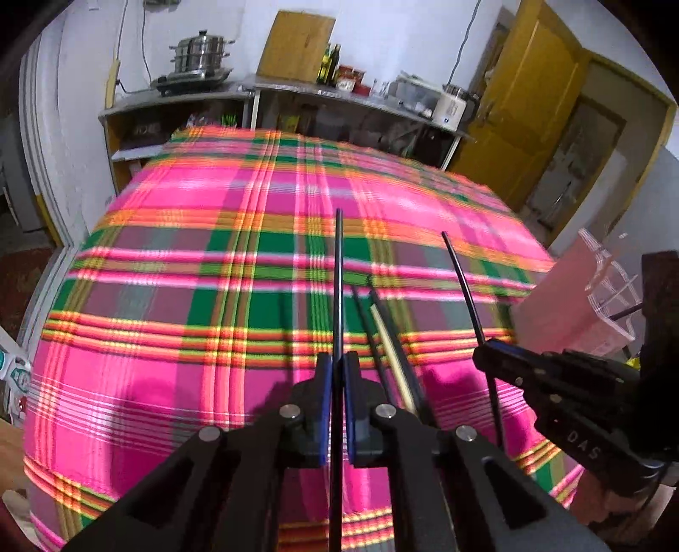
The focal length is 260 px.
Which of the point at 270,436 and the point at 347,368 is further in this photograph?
the point at 347,368

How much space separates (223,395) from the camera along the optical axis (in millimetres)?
148

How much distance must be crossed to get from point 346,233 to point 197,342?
179 mm

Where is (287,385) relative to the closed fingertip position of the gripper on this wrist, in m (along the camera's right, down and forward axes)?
(-0.031, 0.027, 0.033)

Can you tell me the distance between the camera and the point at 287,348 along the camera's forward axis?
18.0 cm

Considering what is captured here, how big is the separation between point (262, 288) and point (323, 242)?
8.0cm

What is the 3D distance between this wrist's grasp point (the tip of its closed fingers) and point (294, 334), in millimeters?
65

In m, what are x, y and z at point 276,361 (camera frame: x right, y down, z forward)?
(-0.040, 0.048, 0.172)

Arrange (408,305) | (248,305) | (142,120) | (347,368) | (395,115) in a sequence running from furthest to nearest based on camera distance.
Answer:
(395,115) → (142,120) → (408,305) → (248,305) → (347,368)

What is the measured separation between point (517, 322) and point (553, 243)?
9.817ft

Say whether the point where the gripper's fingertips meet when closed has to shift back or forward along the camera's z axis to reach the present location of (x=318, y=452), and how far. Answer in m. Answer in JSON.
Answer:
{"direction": "back", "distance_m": 0.064}

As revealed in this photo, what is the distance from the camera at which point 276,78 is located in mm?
937

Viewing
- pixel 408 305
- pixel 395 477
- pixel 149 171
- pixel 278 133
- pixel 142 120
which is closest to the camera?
pixel 395 477

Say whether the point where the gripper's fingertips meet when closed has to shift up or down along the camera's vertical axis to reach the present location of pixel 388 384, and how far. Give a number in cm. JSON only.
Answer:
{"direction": "down", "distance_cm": 3.3}

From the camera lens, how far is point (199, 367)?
0.154m

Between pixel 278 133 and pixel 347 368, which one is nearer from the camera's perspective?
pixel 347 368

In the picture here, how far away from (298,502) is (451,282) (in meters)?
0.252

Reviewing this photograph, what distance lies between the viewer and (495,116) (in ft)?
3.355

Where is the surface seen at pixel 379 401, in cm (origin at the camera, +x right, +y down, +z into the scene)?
(1.6, 3.8, 8.5)

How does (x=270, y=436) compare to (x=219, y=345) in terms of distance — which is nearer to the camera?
(x=270, y=436)

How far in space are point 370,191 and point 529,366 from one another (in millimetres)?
297

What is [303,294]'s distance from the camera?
21.2 cm

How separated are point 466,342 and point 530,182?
203.3cm

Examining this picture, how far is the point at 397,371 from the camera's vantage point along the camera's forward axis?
18.7 cm

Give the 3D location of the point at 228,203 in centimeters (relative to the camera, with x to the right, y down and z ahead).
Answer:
(-11.9, -9.8, 26.3)

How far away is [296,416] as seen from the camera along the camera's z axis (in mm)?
77

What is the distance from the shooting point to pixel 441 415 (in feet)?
0.565
